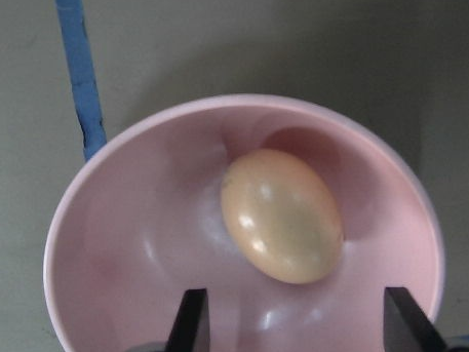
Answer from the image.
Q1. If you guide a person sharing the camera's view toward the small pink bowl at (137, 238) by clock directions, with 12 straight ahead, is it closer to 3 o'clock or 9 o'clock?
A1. 9 o'clock

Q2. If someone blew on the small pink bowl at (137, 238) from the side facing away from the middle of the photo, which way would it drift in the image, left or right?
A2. right

